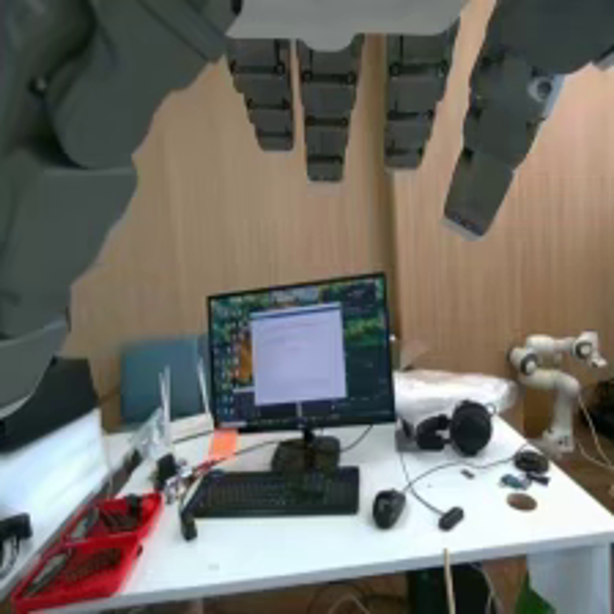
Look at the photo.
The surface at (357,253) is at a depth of 269.6 cm.
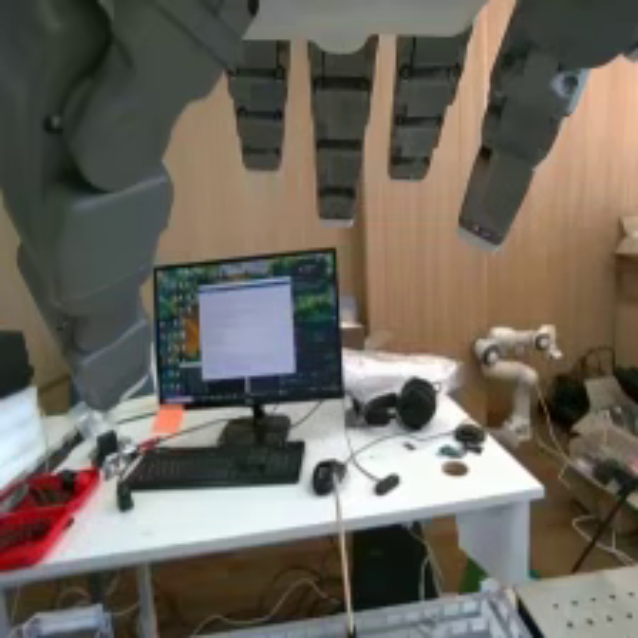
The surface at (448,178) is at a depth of 263.7 cm.
